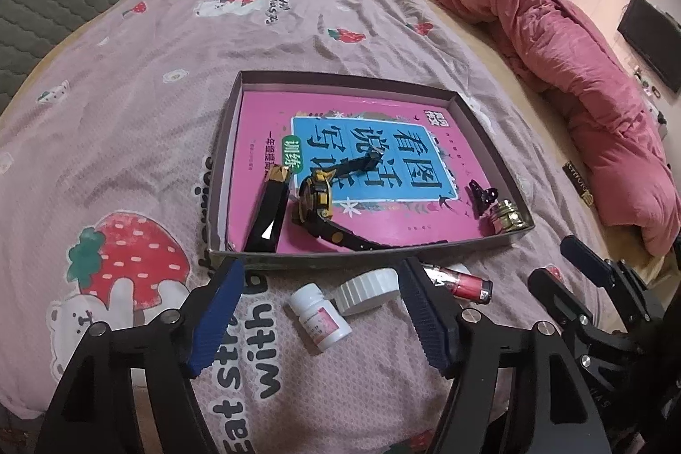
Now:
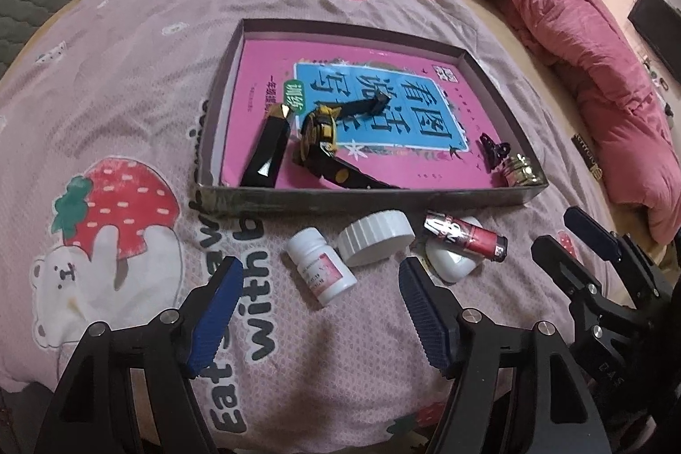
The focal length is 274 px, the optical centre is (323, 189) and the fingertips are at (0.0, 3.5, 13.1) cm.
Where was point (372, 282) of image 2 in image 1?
[366, 328]
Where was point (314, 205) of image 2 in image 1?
[312, 264]
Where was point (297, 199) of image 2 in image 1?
[297, 261]
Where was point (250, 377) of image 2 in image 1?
[259, 413]
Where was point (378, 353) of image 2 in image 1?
[372, 390]
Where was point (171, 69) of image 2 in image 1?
[174, 122]
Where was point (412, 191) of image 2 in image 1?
[402, 248]
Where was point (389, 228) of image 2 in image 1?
[379, 285]
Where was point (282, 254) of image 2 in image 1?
[285, 306]
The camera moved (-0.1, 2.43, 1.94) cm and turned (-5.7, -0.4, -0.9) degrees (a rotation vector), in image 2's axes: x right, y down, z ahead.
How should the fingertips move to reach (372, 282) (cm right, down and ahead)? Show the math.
In image 1: (366, 328)
Lens distortion: too large to triangulate
Depth ≈ 18.3 cm
Right of the camera ≈ 3.4 cm
Down from the camera ≈ 6.5 cm
Offset = (right, down, depth) − fingertips = (3.4, 6.5, 18.3) − (0.0, 3.5, 13.1) = (3.4, 3.0, 5.2) cm
Between the fingers? no
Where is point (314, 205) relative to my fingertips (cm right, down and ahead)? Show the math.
In image 1: (312, 264)
Lens distortion: too large to triangulate
Depth ≈ 17.5 cm
Right of the camera = (x − centre x) × depth / focal length = (314 − 323) × 17.5 / 274 = -0.6 cm
Down from the camera = (y − centre y) × depth / focal length = (205 − 189) × 17.5 / 274 = 1.0 cm
Offset = (right, down, depth) − fingertips = (-0.6, 1.0, 17.5) − (0.0, 3.5, 13.1) = (-0.6, -2.5, 4.4) cm
Between the fingers? no
